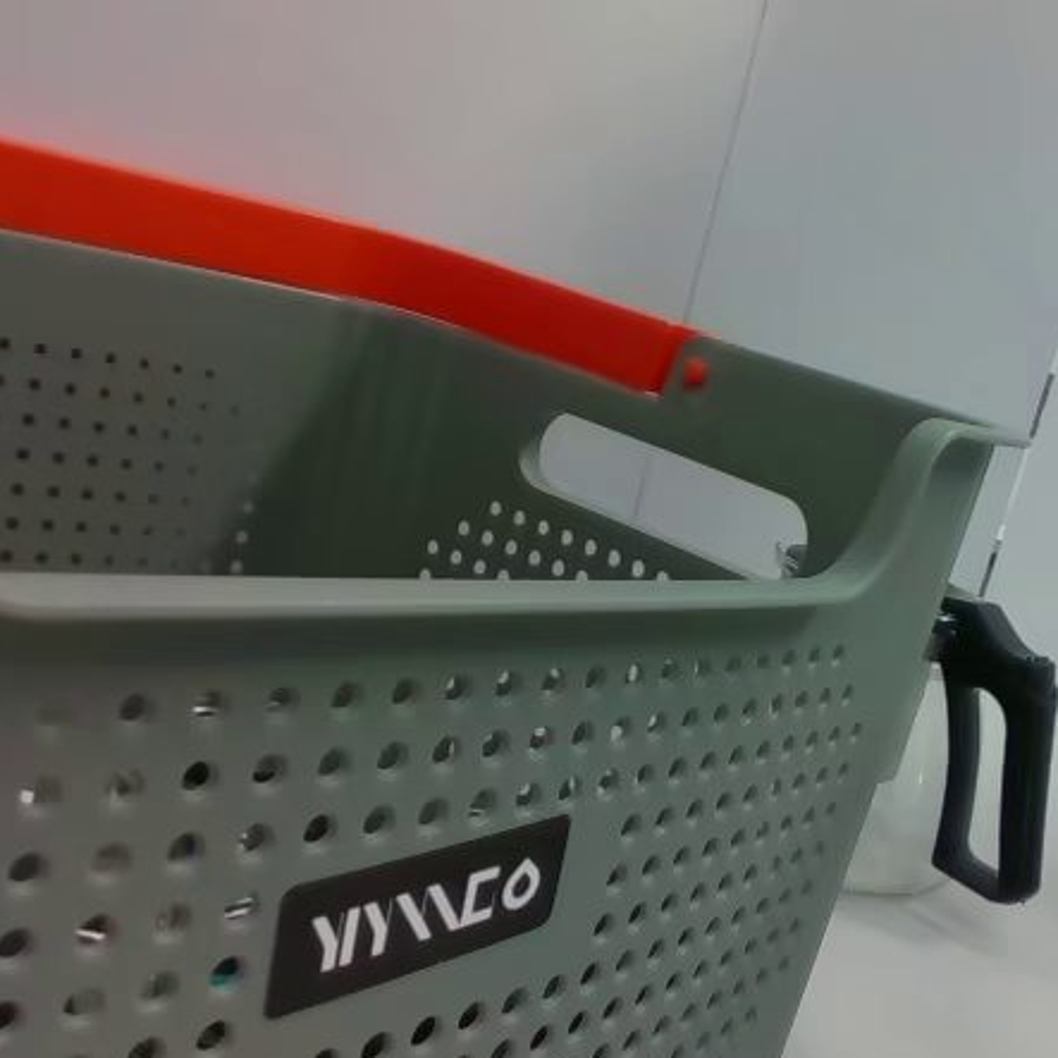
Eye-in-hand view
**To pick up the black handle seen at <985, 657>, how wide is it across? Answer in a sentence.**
It measures about 3.9 centimetres.

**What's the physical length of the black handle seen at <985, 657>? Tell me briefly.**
About 10.7 centimetres.

